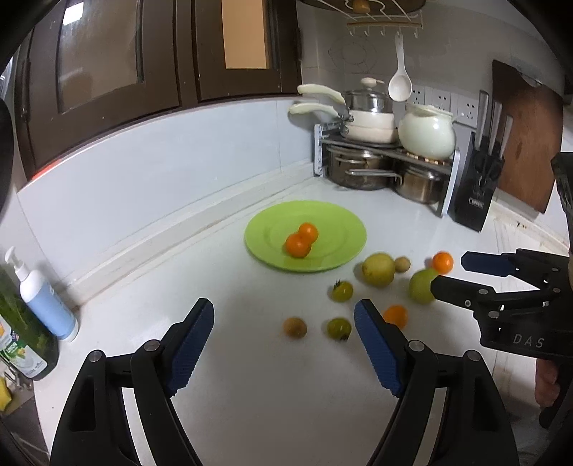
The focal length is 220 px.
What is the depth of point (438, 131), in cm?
35.5
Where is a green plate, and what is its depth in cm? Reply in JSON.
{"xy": [341, 240], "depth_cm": 38.8}
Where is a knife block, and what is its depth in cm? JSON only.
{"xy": [464, 208], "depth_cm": 40.1}
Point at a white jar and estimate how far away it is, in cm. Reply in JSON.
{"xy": [426, 133], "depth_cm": 37.4}
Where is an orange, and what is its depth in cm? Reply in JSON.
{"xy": [396, 314], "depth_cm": 23.0}
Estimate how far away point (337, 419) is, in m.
0.163
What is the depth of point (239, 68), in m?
0.417
